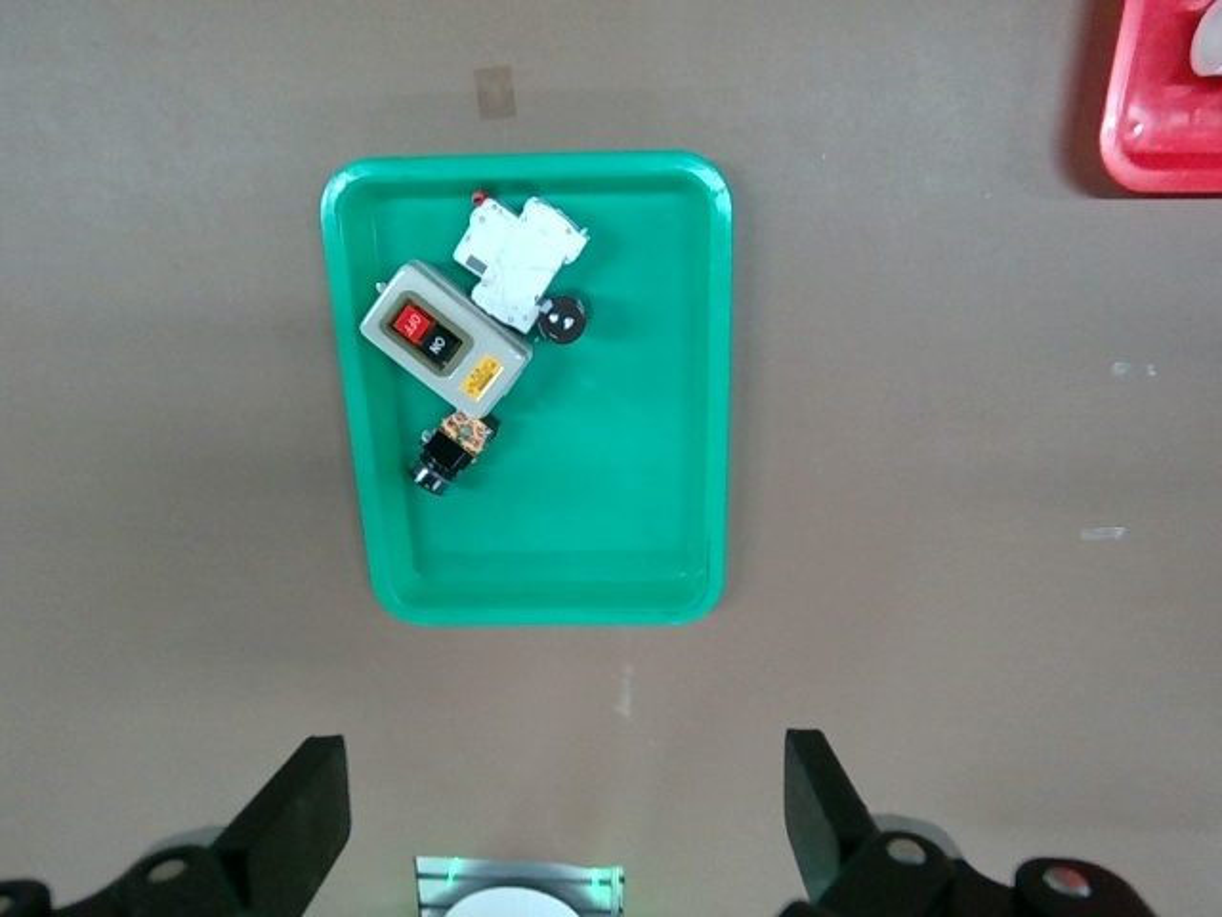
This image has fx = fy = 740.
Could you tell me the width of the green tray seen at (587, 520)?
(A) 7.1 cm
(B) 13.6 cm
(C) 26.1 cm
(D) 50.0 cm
C
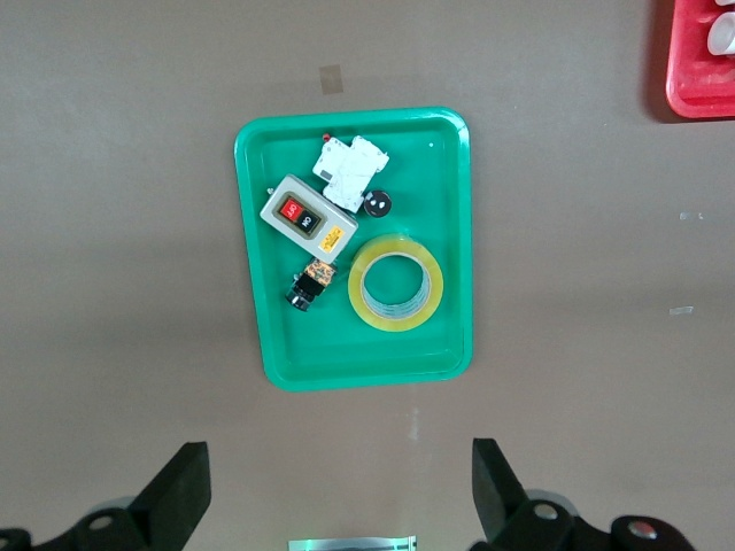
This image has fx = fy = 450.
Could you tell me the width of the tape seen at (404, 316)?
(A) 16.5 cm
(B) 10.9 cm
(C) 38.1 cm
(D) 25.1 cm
B
